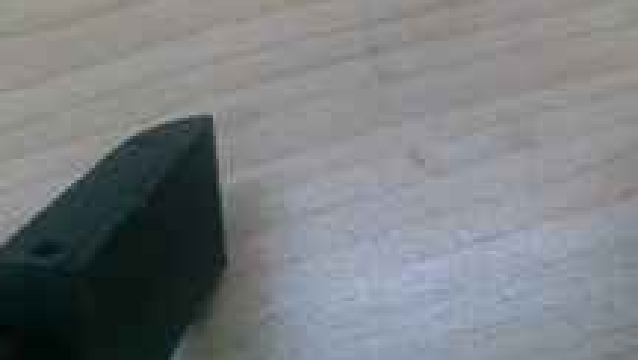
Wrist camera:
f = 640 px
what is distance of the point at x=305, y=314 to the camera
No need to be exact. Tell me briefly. 108 millimetres, roughly.
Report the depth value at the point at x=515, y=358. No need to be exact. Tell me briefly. 100 millimetres, roughly.
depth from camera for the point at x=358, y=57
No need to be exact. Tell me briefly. Approximately 122 millimetres.
